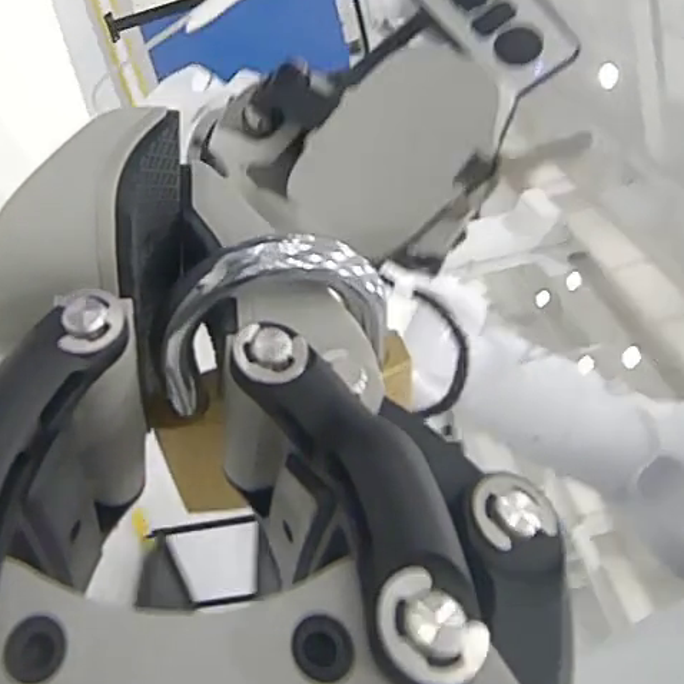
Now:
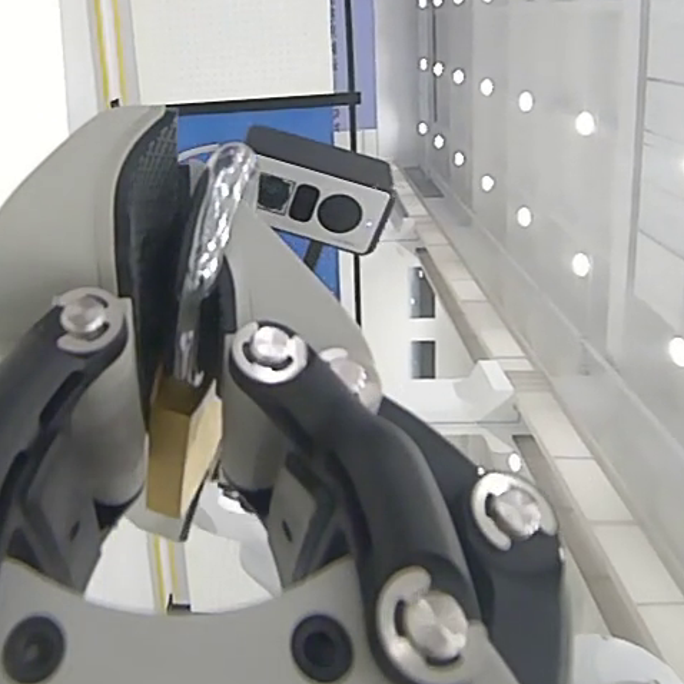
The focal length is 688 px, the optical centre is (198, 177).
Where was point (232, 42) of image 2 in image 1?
out of view
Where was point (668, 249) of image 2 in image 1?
out of view
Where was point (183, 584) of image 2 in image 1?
hidden
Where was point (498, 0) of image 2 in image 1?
out of view
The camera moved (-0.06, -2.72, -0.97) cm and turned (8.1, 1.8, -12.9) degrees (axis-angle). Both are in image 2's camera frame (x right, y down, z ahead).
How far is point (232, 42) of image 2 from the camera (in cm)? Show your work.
Match in image 1: out of view, so can't triangulate
Estimated depth ≈ 328.0 cm
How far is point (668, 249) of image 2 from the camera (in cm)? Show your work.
Match in image 1: out of view, so can't triangulate
Estimated depth ≈ 597.3 cm
